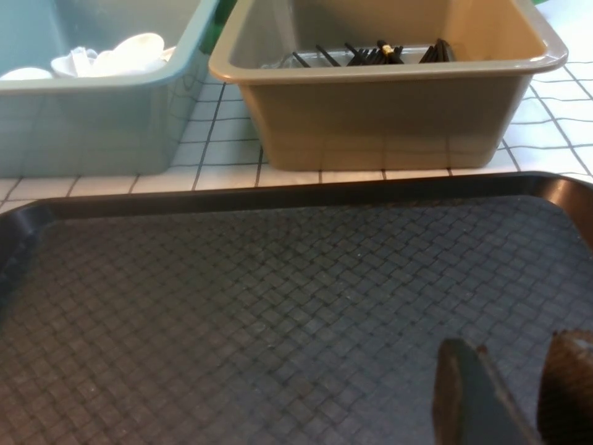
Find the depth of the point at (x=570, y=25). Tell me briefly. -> 63.7 centimeters.
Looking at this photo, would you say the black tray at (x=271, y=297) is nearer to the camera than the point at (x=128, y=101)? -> Yep
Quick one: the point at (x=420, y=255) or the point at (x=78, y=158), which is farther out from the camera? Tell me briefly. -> The point at (x=78, y=158), it's more distant.
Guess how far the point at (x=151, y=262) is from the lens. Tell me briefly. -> Its depth is about 36.2 centimeters.
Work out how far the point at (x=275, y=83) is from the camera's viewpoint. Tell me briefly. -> Roughly 35.5 centimeters.
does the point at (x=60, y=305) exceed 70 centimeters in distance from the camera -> Nope
